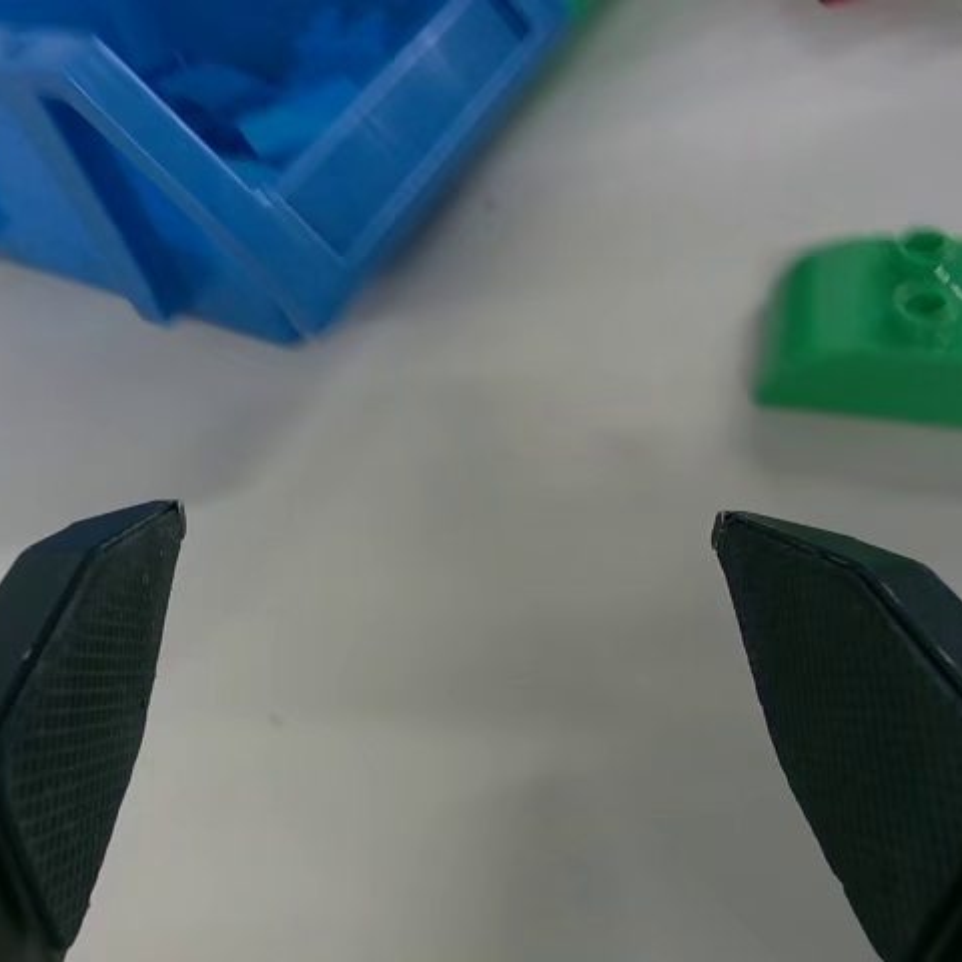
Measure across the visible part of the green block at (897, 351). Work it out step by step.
Physical size ≈ 3.6 cm
Opposite edges: (895, 417), (902, 236)
Size in the image = sqrt((902 - 895)^2 + (417 - 236)^2) = 181 px
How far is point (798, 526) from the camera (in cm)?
9.2
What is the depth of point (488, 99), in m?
0.194
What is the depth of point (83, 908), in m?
0.071
